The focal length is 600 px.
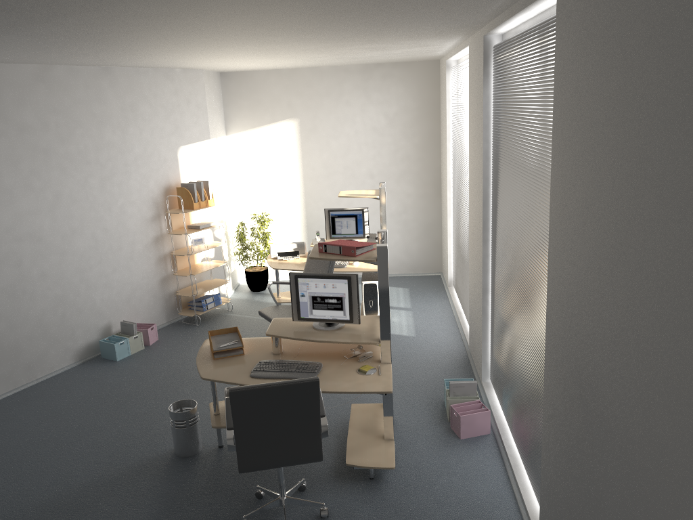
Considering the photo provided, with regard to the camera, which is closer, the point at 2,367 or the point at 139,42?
the point at 139,42

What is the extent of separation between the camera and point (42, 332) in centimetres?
590

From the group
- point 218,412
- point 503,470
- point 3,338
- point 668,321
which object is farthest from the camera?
point 3,338

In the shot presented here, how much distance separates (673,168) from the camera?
1.64 m

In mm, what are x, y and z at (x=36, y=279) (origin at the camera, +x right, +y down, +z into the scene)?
(-2995, 187, 5805)

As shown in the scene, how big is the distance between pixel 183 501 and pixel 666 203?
349cm

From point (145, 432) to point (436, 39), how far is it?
13.6 ft

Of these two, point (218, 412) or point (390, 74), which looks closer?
point (218, 412)

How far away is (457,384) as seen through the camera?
15.5 ft

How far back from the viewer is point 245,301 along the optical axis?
8024 mm

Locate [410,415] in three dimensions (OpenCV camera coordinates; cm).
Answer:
(52, 127, 489)

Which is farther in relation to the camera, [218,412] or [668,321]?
[218,412]

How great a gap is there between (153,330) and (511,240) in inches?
170

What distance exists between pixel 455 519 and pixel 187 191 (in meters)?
4.82

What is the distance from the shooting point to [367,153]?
27.6ft

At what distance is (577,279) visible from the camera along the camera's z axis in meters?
2.50

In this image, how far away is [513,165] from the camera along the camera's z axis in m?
4.01

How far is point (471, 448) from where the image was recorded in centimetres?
438

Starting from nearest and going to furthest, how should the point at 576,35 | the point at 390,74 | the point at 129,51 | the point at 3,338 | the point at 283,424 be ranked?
the point at 576,35 → the point at 283,424 → the point at 129,51 → the point at 3,338 → the point at 390,74

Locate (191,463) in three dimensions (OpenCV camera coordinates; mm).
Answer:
(-1135, 1486, 4384)

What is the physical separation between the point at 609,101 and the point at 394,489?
2.86 metres

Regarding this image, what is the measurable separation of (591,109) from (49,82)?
5260 millimetres

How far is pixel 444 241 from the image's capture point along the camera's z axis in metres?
8.24
